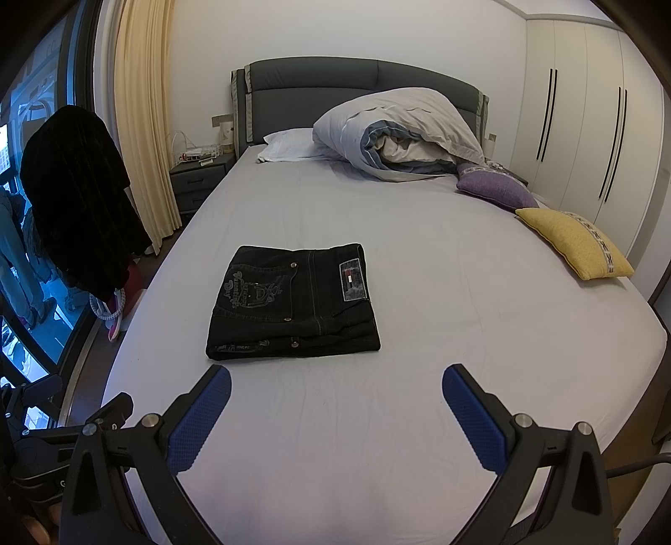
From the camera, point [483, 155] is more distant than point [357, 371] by 0.857m.
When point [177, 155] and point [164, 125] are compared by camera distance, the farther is point [177, 155].
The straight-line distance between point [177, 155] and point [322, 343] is 2.158m.
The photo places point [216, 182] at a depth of 1.587m.
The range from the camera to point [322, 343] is 0.348m.
